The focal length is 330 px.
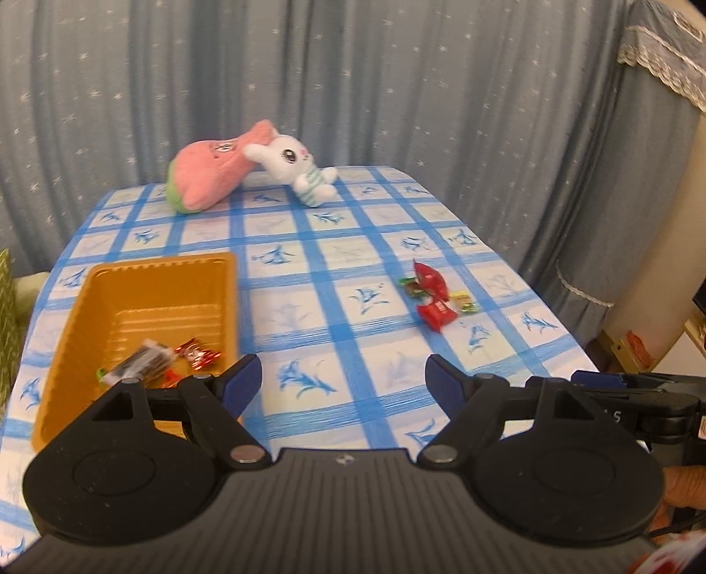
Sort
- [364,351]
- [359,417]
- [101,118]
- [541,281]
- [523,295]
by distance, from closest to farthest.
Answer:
[359,417]
[364,351]
[523,295]
[101,118]
[541,281]

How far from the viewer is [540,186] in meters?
1.062

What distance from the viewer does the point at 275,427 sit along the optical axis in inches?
11.62

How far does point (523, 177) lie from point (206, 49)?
113.1 centimetres

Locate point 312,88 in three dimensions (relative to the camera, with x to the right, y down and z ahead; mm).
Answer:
(-79, -478, 726)

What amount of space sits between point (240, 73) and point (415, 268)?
1.934 ft

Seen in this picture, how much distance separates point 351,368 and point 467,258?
31.4 cm

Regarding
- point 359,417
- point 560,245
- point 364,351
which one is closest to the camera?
point 359,417

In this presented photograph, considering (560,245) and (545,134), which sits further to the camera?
(560,245)

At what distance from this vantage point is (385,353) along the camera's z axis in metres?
0.383

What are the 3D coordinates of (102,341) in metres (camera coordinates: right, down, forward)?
(-0.302, 0.078, 0.326)

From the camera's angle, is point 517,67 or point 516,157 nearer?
point 517,67

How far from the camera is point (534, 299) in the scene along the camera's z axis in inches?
18.81

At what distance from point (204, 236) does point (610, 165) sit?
53.01 inches

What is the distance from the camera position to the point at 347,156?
2.743 ft

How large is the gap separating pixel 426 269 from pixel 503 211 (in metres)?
0.919

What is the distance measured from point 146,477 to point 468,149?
118.2cm

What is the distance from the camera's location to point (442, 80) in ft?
2.571

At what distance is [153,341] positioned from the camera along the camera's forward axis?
33.3 cm

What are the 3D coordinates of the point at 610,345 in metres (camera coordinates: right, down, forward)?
(1.359, 0.340, 1.243)

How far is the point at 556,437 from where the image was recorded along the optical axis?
57 mm

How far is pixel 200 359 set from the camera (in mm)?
325

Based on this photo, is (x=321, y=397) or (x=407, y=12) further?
(x=407, y=12)
